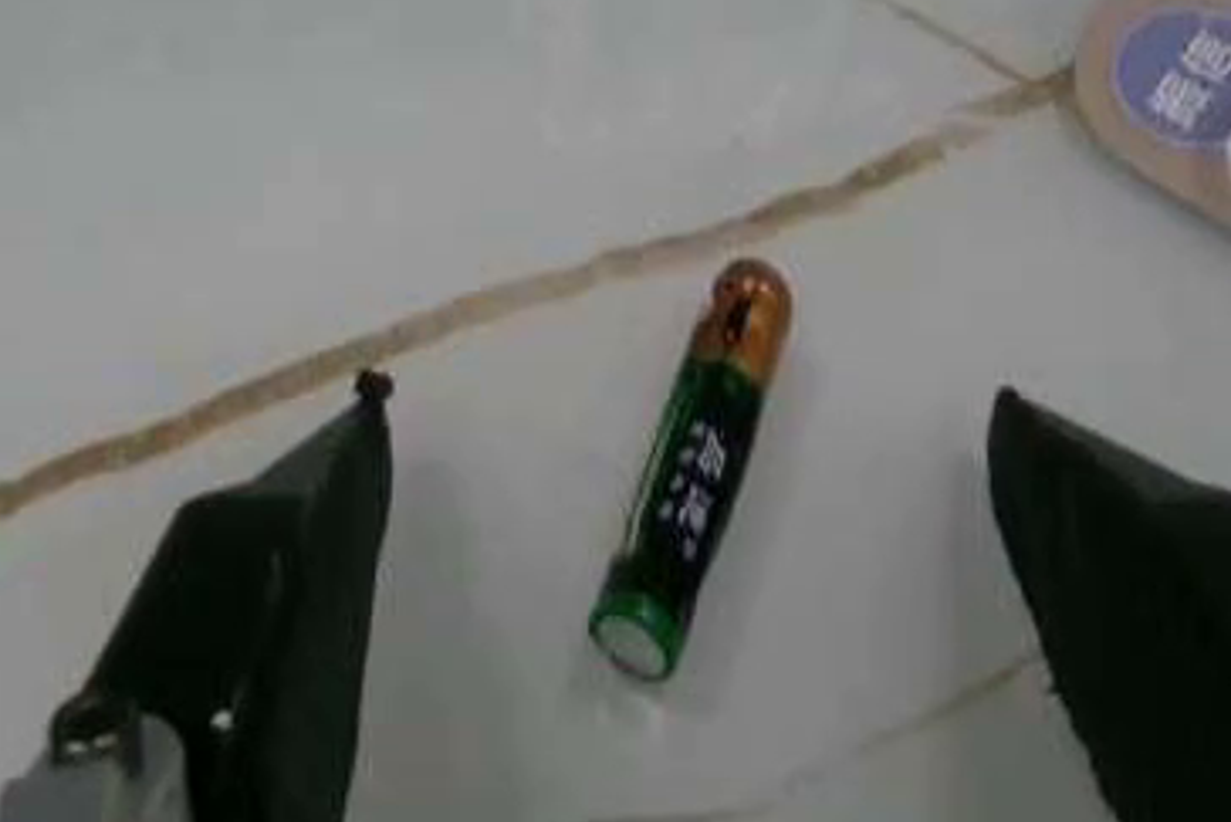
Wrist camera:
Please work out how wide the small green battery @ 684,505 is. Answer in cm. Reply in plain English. For the small green battery @ 684,505, the width is 1.1 cm.
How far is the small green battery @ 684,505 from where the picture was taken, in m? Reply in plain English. The z-distance from the camera to the small green battery @ 684,505 is 0.119 m.
